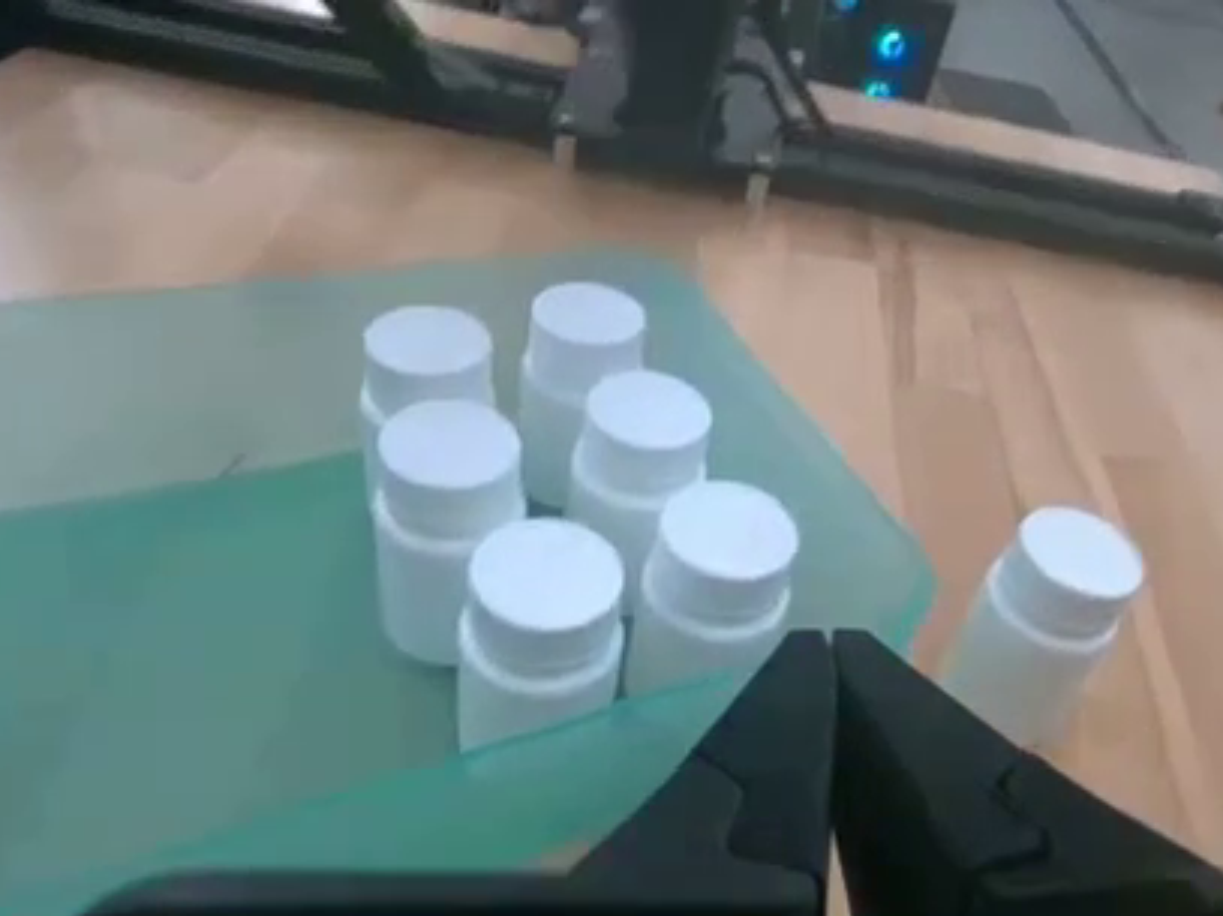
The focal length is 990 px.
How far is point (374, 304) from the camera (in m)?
0.318
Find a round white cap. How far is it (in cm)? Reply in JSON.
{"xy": [449, 439], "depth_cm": 25.5}
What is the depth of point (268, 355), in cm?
31.1
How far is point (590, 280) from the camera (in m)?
0.344
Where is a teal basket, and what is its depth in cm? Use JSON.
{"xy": [103, 701], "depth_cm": 26.1}
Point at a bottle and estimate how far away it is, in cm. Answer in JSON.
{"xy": [1065, 575], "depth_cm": 26.7}
